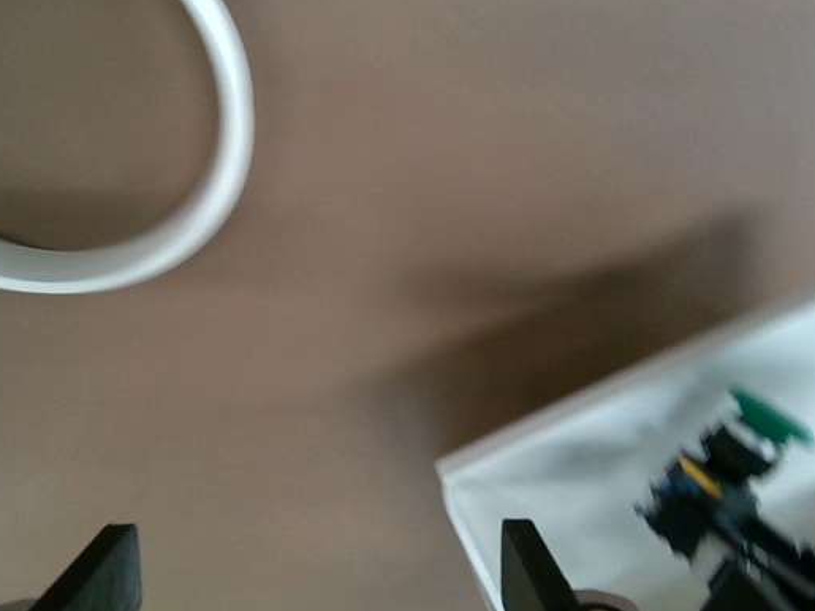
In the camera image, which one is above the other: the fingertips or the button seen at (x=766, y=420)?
the button seen at (x=766, y=420)

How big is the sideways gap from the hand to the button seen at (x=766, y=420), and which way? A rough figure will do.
21 cm right

